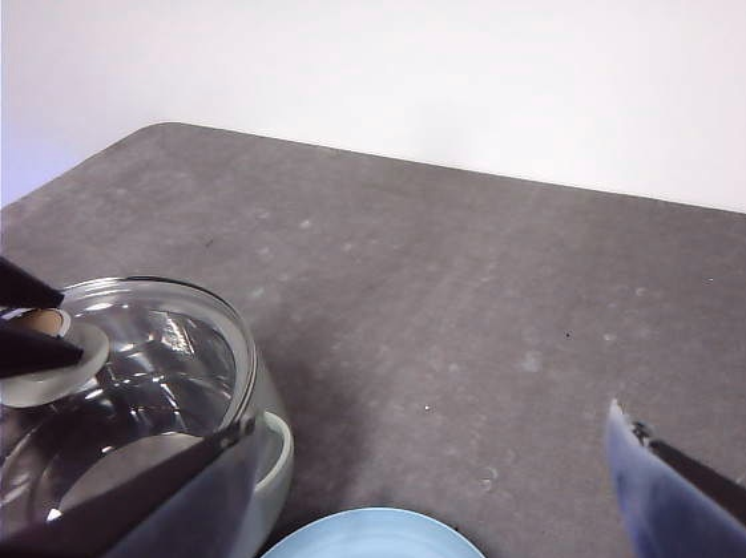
**Question:** Which way should the lid slide to get closer to the centre of the photo, left or right?
**Answer:** right

**Question:** Of the right or left border of the picture, which does the lid sit away from?
**Answer:** right

